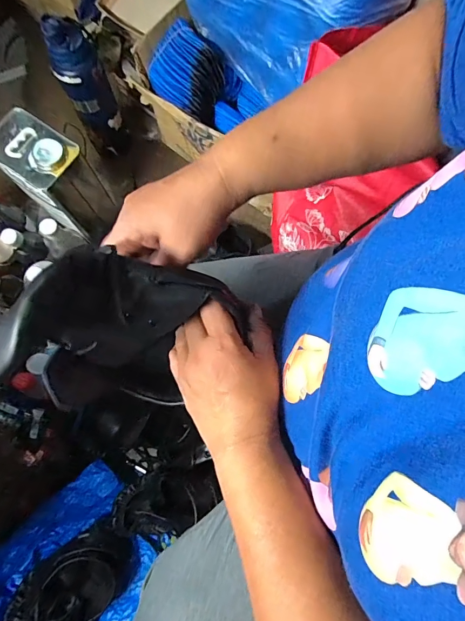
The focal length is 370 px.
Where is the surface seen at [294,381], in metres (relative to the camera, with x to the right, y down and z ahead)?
(0.048, 0.056, 0.279)

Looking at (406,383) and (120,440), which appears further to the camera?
(120,440)

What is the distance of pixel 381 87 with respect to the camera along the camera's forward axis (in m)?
0.24

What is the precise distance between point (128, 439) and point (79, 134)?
758 mm

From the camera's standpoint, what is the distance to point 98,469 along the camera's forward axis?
27.98 inches

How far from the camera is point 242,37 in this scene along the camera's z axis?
2.074 ft

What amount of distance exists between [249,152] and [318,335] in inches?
5.52

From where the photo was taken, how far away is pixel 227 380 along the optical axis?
27.2 cm

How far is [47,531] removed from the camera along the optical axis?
0.70 metres

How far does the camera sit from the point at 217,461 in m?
0.28

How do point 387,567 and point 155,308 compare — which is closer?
point 387,567

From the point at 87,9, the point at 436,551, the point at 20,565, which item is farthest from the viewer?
the point at 87,9

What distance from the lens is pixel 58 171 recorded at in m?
0.69

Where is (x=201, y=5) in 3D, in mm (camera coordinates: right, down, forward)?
(-50, -510, 661)

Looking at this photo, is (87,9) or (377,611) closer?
(377,611)

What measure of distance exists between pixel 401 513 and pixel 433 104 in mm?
257

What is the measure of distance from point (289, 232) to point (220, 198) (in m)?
0.42

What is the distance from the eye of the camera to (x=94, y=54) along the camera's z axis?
0.72 metres

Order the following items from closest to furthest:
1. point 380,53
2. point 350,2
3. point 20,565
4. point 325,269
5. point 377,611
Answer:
point 377,611
point 380,53
point 325,269
point 350,2
point 20,565

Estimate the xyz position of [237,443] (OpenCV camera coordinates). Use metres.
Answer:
(0.004, 0.099, 0.266)

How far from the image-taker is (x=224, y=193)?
0.904ft

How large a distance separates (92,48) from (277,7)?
0.36 metres

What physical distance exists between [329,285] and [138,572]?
0.73 meters
